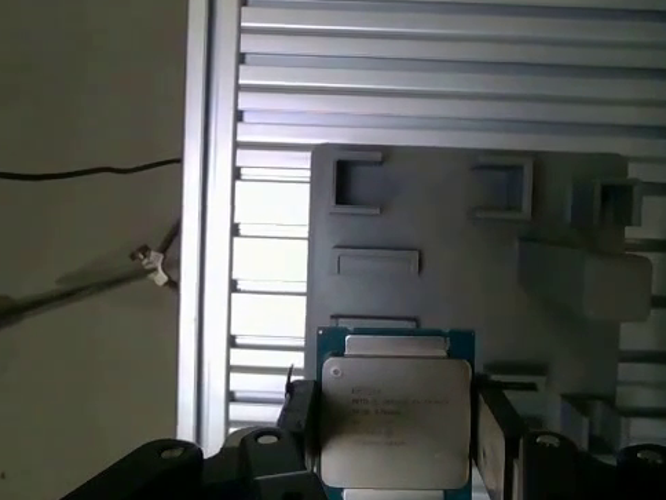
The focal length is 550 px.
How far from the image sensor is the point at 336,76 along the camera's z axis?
37.3 cm

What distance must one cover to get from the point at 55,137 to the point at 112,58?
0.707ft

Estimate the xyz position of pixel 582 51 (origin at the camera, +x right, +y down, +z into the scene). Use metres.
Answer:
(0.172, -0.137, 0.364)

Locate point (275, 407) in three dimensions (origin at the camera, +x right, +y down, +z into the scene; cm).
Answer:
(-4.0, 11.1, 39.0)

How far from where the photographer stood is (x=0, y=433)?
1.287m

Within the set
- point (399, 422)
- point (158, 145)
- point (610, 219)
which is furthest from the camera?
point (158, 145)

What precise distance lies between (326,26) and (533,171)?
6.74 inches

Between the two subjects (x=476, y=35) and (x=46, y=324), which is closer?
(x=476, y=35)

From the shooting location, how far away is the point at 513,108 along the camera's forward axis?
0.369 m

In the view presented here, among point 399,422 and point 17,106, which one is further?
point 17,106

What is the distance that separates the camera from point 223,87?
377 mm

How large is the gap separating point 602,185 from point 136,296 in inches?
43.09

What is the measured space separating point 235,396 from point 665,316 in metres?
0.309

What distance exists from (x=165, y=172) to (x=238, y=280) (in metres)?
0.896

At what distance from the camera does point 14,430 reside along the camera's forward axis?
1.284 meters

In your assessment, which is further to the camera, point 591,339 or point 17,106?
point 17,106

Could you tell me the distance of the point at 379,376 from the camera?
15.6 centimetres

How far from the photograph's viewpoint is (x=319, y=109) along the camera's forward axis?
0.376 m

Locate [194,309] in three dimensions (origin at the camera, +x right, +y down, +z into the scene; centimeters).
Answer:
(-9.7, 4.1, 38.8)

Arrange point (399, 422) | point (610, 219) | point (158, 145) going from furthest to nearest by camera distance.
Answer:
point (158, 145) → point (610, 219) → point (399, 422)

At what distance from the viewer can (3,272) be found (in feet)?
4.094

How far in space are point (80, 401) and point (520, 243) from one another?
1196mm

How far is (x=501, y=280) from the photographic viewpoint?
371 millimetres
